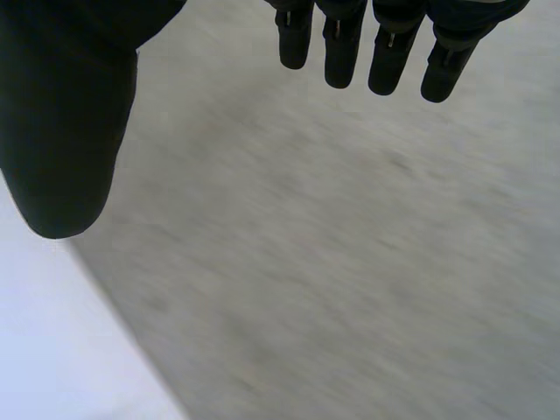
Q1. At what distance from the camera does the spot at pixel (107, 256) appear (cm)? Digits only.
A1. 64.4

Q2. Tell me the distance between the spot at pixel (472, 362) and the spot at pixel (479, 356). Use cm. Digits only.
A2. 1.4

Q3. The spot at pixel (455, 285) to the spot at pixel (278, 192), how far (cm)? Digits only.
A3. 34.1

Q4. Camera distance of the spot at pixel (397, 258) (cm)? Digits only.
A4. 59.0

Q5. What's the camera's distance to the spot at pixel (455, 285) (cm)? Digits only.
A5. 57.1

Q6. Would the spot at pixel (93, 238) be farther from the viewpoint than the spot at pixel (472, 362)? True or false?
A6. True.

